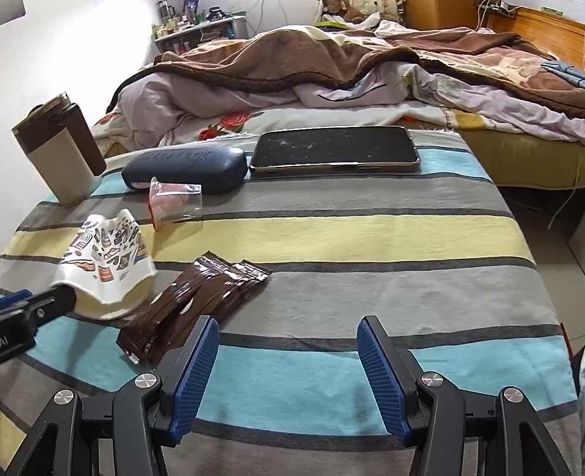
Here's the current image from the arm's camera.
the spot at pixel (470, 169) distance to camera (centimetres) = 23.9
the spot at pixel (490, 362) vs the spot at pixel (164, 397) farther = spot at pixel (490, 362)
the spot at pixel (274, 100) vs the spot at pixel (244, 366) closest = spot at pixel (244, 366)
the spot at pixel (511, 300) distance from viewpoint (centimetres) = 13.8
